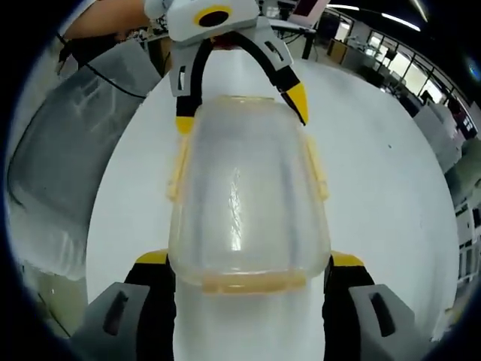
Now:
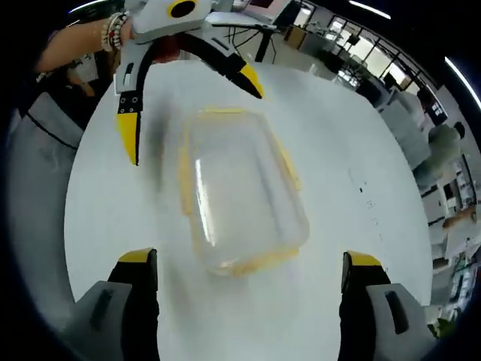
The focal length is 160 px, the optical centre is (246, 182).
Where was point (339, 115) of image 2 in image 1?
[370, 101]
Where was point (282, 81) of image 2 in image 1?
[323, 72]
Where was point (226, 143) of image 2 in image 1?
hidden
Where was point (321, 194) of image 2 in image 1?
[355, 134]
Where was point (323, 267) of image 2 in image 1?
[362, 184]
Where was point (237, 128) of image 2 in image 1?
hidden
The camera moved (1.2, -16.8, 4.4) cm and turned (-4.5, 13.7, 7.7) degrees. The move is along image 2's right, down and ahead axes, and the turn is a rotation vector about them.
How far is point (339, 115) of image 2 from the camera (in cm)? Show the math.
In image 1: (370, 101)
Lens distortion: too large to triangulate
Depth ≈ 40.8 cm
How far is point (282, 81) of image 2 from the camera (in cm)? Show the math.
In image 1: (323, 72)
Lens distortion: too large to triangulate
Depth ≈ 40.7 cm
